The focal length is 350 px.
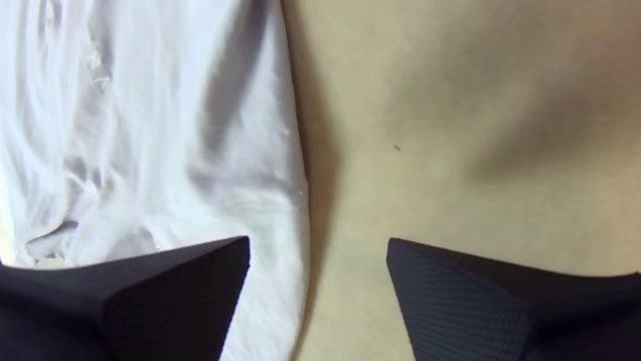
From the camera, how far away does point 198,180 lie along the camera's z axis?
174mm

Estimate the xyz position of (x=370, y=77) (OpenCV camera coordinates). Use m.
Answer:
(0.019, -0.039, 0.126)

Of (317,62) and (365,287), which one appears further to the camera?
(365,287)

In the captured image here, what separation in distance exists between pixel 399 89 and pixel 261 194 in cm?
8.0

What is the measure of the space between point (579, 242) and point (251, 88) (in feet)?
0.51

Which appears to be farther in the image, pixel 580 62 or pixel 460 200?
pixel 460 200

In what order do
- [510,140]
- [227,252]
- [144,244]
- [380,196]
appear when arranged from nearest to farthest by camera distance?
[227,252] → [510,140] → [380,196] → [144,244]

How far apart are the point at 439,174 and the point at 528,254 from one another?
5.4cm

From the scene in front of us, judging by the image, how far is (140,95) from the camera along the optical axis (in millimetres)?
171

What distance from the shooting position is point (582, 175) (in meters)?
0.11

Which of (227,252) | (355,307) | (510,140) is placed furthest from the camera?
(355,307)

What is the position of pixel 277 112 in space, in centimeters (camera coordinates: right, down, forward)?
(-1.8, -2.9, 14.3)

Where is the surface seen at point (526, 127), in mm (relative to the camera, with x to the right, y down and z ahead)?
(76, -18, 110)

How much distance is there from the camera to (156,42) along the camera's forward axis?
156 millimetres

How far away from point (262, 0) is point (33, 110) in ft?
0.87

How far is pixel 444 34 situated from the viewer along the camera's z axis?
0.361 feet

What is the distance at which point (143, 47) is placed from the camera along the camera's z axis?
0.16 m

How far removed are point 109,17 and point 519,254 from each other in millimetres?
251

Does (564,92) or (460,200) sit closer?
(564,92)

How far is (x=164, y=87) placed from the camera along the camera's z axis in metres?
0.16

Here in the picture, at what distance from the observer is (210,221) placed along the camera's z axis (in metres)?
0.18

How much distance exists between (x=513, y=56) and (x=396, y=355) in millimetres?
154

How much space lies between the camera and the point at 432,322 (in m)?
0.08
